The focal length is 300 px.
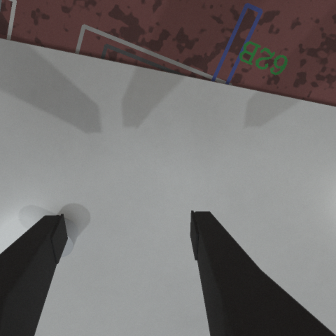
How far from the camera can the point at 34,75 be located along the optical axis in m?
0.127

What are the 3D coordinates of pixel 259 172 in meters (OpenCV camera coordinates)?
(0.045, 0.002, 0.151)

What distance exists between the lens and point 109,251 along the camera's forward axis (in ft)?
0.552

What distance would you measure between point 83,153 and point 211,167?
0.205 ft

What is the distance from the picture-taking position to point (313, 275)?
0.180 metres

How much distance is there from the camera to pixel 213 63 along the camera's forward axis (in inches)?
5.13

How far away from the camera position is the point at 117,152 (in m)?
0.144

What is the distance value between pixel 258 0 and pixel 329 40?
0.114 ft

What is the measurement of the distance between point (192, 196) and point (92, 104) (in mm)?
68

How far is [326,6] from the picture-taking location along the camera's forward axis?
12.3 cm

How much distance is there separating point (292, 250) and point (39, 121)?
14.9 centimetres

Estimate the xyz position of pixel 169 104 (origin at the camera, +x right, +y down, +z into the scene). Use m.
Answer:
(0.001, -0.028, 0.135)

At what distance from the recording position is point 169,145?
14.3 cm

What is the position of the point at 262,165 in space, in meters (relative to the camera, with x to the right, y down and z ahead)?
(0.046, -0.001, 0.149)

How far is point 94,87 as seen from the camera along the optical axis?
0.131 metres

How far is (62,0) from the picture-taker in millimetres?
118
